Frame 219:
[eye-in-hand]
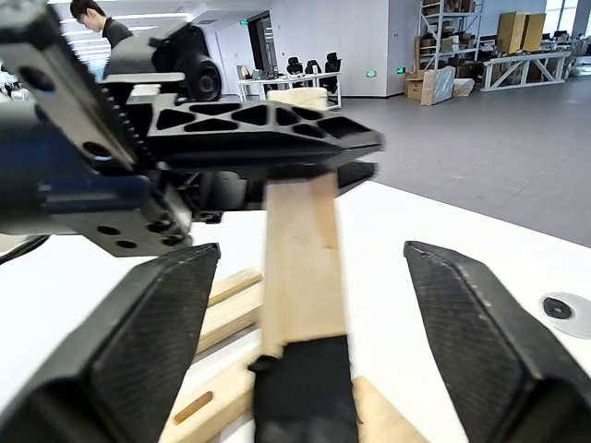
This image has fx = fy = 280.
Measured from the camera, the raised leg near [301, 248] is ten centimetres away.
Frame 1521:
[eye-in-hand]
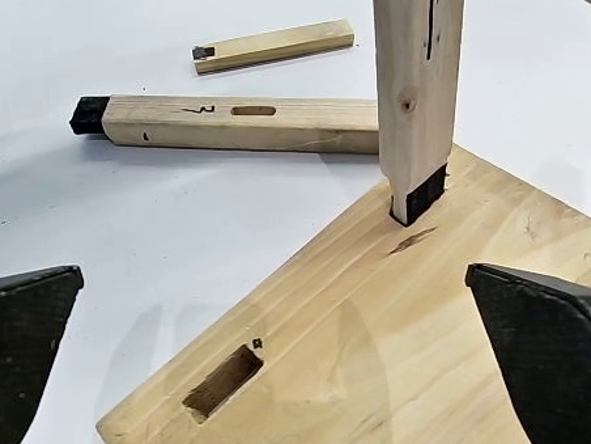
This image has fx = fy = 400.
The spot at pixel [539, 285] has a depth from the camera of eight centimetres.
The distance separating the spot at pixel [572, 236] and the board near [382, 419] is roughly thirteen centimetres.
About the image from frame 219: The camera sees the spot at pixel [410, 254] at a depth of ten centimetres.
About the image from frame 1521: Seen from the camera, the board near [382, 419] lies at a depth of sixteen centimetres.
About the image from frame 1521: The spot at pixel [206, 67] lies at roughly thirty-three centimetres from the camera.
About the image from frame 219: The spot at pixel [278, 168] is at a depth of ten centimetres.
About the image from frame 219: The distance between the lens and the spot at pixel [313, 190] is eleven centimetres.
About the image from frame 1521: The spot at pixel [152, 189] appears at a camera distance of twenty-seven centimetres.
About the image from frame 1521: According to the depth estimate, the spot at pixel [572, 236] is twenty-one centimetres from the camera.
